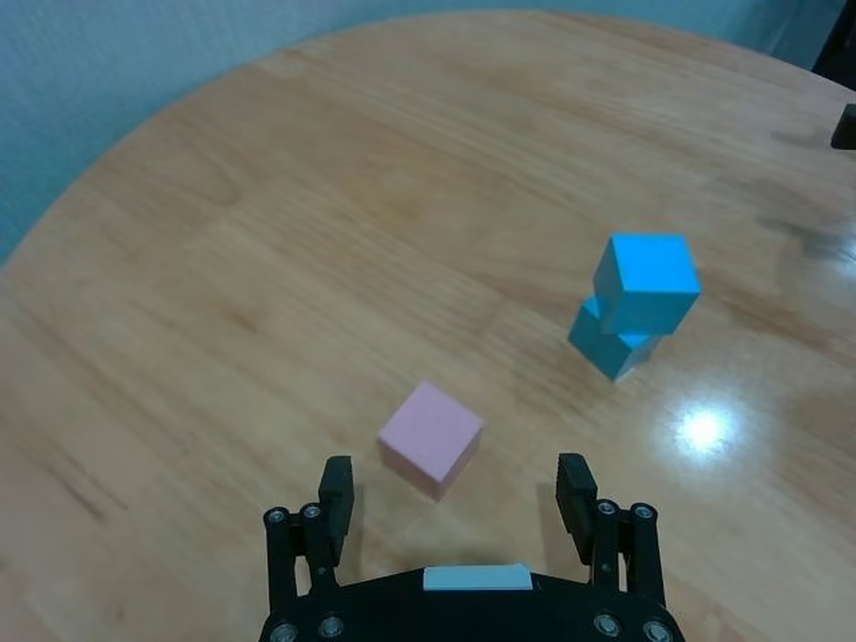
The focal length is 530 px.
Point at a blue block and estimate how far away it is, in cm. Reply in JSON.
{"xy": [646, 281], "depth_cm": 20.2}
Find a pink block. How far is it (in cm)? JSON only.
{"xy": [430, 440], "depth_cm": 19.8}
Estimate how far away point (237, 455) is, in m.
0.23
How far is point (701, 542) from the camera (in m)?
0.21
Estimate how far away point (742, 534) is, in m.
0.21
